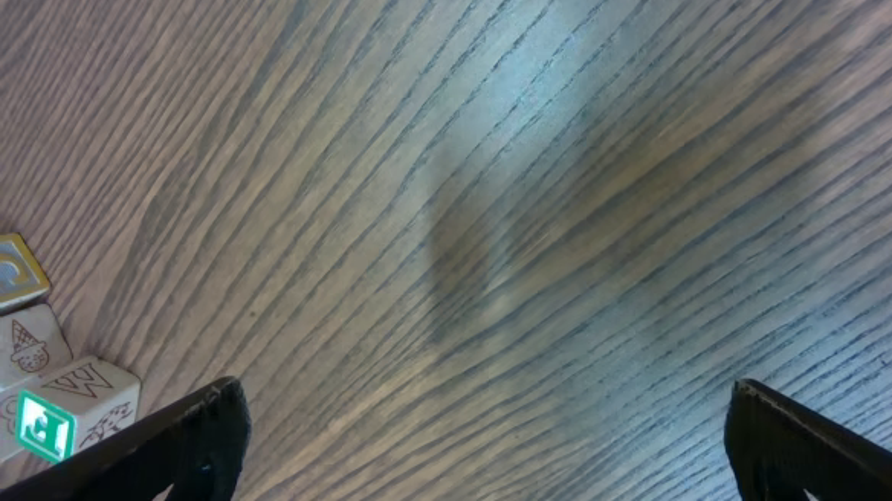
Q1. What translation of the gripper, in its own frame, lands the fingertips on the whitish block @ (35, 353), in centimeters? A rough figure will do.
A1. The fingertips will meet the whitish block @ (35, 353) after a gripper-frame move of 21 cm to the left, 8 cm down and 11 cm forward.

